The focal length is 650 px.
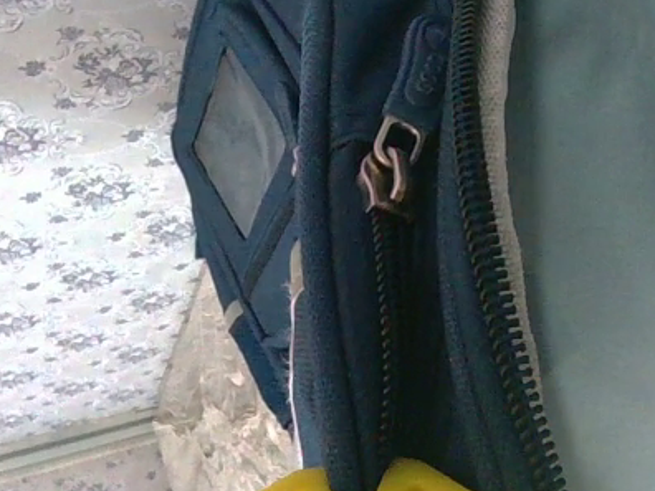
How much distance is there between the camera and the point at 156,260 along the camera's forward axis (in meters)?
0.584

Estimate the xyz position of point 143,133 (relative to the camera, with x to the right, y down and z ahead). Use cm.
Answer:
(-12.7, -7.7, 45.0)

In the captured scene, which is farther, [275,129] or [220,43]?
[220,43]

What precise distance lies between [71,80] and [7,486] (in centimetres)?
60.5

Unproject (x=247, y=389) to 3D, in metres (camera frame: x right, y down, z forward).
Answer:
(-0.067, 0.122, 0.544)

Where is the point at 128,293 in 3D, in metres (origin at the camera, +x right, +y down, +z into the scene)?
(-0.188, 0.046, 0.615)

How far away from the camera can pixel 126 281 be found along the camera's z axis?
598 mm

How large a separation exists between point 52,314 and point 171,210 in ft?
0.547

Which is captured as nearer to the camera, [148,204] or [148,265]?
[148,204]

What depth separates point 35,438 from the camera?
80.8 cm

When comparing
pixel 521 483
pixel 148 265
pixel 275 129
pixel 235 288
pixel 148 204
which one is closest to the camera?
pixel 521 483

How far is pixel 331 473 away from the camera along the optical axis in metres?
0.082

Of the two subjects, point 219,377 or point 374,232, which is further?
point 219,377

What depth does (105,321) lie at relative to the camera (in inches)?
25.16

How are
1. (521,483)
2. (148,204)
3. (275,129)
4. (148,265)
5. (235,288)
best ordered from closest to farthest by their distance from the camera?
(521,483) < (275,129) < (235,288) < (148,204) < (148,265)

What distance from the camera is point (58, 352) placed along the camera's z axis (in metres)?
0.658

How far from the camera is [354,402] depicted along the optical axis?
0.279ft

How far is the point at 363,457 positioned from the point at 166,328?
647 millimetres

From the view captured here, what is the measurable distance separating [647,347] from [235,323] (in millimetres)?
285

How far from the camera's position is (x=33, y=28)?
1.162ft

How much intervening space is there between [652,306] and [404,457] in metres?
0.062

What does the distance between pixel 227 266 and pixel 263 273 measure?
0.168 ft

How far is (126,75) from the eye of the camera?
403 mm
